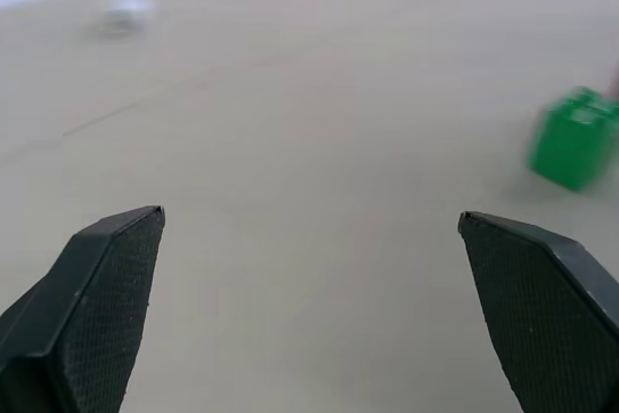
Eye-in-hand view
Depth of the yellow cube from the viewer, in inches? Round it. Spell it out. Yellow cube not visible
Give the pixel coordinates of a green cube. column 579, row 138
